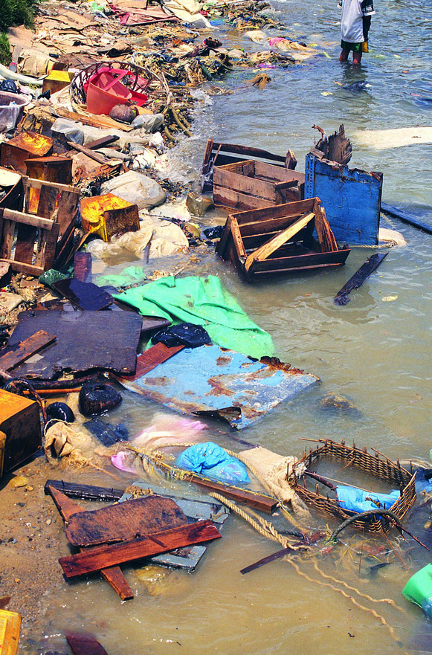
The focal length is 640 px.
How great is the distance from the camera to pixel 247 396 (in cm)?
562

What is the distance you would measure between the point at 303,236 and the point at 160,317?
93.5 inches

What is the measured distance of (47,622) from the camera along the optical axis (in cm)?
368

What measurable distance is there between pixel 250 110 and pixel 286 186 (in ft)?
16.2

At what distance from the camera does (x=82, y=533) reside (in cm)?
411

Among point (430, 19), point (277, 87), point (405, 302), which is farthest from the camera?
point (430, 19)

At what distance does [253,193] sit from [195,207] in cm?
81

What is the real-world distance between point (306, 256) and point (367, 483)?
323cm

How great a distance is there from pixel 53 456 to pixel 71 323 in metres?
1.61

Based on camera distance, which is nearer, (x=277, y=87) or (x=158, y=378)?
(x=158, y=378)

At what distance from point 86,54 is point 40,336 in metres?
9.01

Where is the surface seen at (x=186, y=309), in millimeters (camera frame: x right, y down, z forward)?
(-309, -187, 6656)

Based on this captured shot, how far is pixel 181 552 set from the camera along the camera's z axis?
13.6ft

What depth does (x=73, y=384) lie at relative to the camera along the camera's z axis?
564 cm

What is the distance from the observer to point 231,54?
51.0ft

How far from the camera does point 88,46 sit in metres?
13.4

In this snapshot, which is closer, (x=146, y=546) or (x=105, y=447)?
(x=146, y=546)

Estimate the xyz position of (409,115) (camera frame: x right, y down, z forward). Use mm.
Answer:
(3789, -4155, 12382)

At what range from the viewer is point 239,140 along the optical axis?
1114cm

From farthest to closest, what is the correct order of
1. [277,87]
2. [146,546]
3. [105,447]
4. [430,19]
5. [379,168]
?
[430,19] → [277,87] → [379,168] → [105,447] → [146,546]

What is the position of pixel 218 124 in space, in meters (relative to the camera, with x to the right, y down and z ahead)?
(0.06, -3.82, 11.95)

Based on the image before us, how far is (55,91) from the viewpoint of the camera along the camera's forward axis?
1100 cm

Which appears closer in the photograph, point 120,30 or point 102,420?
point 102,420
